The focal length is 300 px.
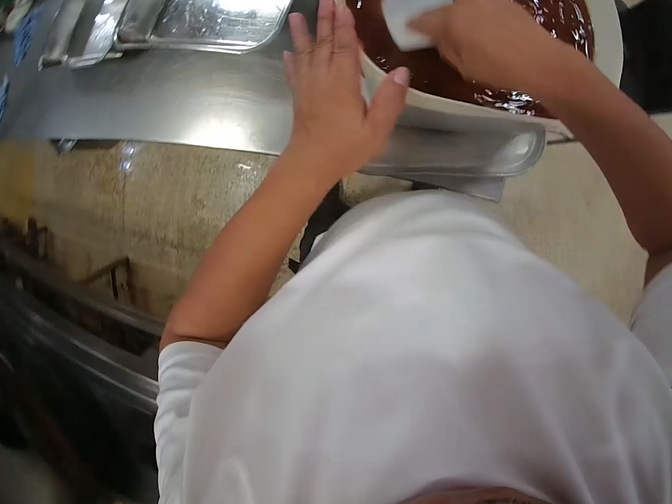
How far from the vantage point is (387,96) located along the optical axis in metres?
0.217

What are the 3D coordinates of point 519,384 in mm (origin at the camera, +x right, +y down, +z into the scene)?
(91, 70, 125)

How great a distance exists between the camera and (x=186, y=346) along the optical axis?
24.3 cm

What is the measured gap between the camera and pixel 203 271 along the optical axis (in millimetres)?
274

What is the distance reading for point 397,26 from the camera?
0.750 feet

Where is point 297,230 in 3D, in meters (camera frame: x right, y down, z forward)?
(-0.036, -0.019, 0.277)

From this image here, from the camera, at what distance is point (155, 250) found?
1446 millimetres

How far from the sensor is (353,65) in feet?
0.702

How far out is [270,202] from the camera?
267mm

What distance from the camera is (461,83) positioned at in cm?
26.6

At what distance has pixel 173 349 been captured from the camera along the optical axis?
0.250m

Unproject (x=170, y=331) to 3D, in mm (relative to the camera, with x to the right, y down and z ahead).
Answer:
(-173, 81, 273)
